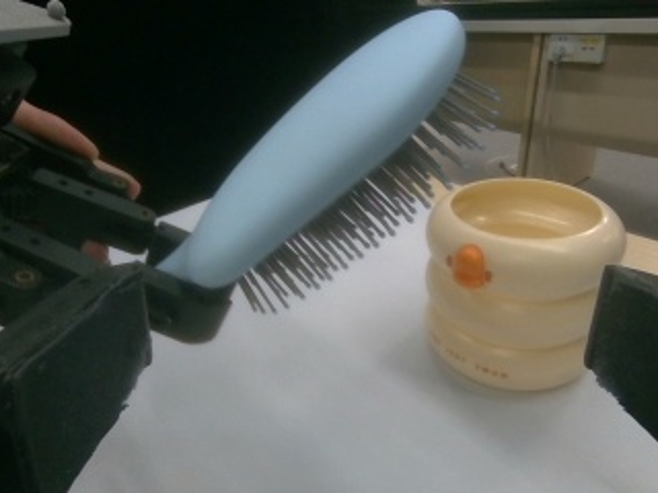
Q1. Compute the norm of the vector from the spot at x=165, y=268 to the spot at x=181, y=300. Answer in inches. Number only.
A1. 0.6

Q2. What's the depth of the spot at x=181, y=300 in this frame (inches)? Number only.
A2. 6.3

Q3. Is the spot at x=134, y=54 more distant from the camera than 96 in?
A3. no

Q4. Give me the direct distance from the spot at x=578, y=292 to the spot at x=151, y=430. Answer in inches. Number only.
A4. 9.8

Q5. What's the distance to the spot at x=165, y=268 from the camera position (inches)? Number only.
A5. 6.6

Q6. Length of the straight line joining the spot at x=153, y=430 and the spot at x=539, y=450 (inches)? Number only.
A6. 8.4

